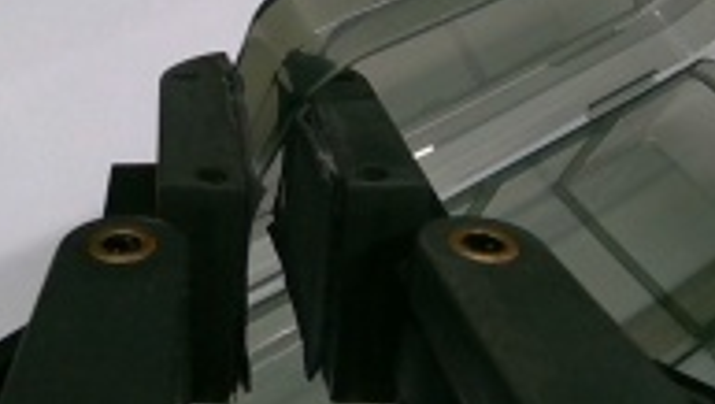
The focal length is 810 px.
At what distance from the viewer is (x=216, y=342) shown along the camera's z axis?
3.39 inches

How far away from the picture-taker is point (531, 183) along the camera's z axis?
274 millimetres

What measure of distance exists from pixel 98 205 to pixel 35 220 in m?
0.021

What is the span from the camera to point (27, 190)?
25.0 cm

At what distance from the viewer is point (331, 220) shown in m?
0.084

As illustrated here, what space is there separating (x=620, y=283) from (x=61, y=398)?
0.244 metres

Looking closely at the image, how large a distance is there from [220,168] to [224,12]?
23.7 centimetres

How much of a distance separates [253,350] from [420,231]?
16.7cm

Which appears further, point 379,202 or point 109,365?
point 379,202

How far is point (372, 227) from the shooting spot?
0.272ft

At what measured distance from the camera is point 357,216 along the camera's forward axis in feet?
0.270

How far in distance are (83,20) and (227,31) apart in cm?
5.6

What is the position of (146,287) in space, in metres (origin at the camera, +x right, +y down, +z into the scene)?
(-0.018, 0.007, 0.068)

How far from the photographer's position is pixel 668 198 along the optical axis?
299 mm

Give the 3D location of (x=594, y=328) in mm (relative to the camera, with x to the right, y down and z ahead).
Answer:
(18, 10, 69)

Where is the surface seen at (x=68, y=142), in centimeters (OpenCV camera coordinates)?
(-9.8, -2.0, 26.2)

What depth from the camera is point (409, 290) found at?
82 mm

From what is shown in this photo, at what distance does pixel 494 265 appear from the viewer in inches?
2.95
